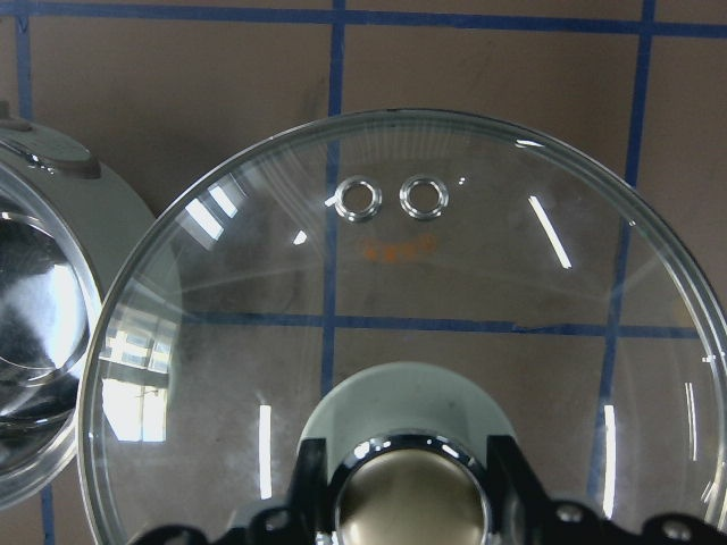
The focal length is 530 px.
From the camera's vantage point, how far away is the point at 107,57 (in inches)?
15.84

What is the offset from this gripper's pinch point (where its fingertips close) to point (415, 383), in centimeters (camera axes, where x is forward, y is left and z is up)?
(0.3, -0.3, 2.5)

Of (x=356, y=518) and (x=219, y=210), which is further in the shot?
(x=219, y=210)

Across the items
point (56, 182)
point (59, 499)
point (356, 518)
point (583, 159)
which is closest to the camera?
point (356, 518)

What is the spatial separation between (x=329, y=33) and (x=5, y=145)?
233 millimetres

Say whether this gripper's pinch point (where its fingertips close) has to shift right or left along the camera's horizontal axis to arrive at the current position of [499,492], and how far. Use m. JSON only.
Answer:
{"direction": "right", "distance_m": 0.023}

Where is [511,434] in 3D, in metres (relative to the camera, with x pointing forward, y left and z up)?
(0.160, -0.043, -0.050)

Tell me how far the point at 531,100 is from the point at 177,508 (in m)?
0.363

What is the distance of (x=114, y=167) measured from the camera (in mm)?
416

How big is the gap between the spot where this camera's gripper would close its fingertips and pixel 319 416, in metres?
0.030

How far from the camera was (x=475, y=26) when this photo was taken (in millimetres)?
401

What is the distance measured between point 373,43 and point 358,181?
0.225 metres

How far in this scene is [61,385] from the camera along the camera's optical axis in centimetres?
39.1

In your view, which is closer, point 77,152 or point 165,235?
point 165,235

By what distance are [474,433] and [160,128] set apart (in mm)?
359

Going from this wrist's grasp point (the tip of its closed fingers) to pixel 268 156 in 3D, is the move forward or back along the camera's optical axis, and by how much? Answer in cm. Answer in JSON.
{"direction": "forward", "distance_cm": 4.7}

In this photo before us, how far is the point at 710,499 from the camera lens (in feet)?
0.670

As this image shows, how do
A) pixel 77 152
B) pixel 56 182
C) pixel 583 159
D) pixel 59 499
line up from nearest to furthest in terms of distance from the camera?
1. pixel 583 159
2. pixel 56 182
3. pixel 77 152
4. pixel 59 499

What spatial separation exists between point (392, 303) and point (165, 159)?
0.212m

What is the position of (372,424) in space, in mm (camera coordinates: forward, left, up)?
(154, 0, -46)

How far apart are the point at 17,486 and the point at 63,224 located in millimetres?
176

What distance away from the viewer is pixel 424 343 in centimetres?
41.1

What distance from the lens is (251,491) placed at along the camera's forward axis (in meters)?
0.251

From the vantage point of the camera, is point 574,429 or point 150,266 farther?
point 574,429

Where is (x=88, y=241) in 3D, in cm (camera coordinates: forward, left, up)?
(29.1, 15.7, 1.5)

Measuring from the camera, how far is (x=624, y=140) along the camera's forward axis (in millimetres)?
414

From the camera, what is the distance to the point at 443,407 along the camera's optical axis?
0.518 feet
